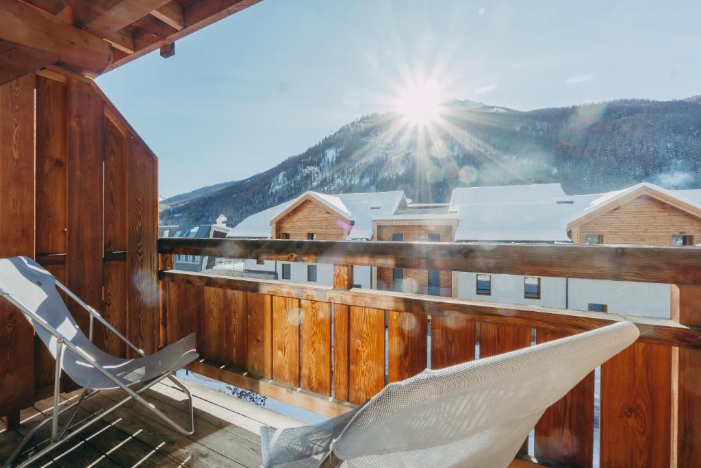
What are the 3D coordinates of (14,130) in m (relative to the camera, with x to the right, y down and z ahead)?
(-1.68, -0.52, 1.76)

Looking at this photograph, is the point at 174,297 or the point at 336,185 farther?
the point at 336,185

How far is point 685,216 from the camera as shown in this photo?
409 inches

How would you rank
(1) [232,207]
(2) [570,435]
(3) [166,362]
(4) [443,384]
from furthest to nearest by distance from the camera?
(1) [232,207] > (3) [166,362] > (2) [570,435] > (4) [443,384]

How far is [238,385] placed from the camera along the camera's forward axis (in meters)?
2.10

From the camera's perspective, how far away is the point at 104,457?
1532 millimetres

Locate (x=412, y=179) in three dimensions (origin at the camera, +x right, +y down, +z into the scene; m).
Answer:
(3.85, -3.40, 21.88)

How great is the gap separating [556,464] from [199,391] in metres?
1.86

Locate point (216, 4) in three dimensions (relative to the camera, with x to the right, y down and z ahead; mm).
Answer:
(-746, -1278, 1963)

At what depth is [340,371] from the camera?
174 centimetres

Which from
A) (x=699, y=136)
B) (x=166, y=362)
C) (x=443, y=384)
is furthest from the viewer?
(x=699, y=136)

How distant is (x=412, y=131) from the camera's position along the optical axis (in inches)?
1005

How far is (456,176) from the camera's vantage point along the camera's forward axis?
20828 millimetres

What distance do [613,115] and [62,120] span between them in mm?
18533

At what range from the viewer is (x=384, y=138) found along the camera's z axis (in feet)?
89.5

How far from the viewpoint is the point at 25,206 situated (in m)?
1.80

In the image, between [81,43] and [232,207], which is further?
[232,207]

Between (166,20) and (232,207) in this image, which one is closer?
(166,20)

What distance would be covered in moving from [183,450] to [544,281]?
39.4ft

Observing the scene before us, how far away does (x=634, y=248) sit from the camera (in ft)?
3.61

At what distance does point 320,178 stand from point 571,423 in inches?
996

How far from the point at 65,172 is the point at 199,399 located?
4.94 ft

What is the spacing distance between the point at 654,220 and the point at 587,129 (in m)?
6.99
